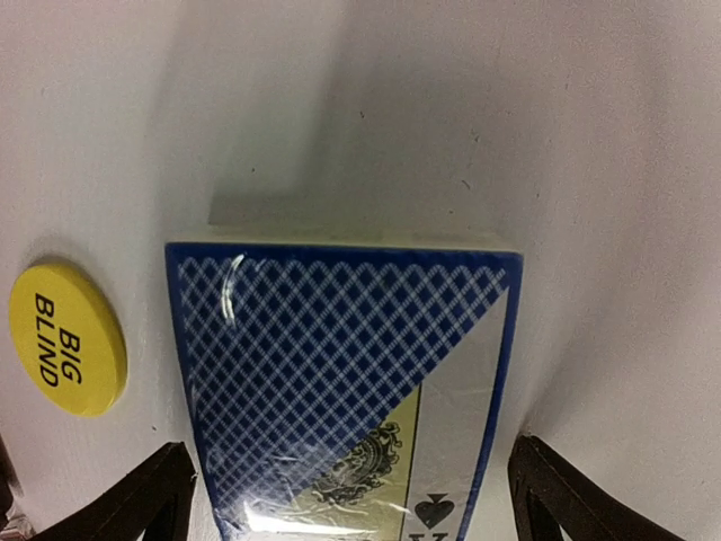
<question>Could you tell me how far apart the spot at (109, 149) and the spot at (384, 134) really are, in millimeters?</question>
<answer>It comes to 69 millimeters.</answer>
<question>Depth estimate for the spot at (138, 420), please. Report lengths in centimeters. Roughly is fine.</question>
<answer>Its depth is about 10 centimeters.</answer>
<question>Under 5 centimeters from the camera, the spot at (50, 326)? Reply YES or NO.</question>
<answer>NO</answer>
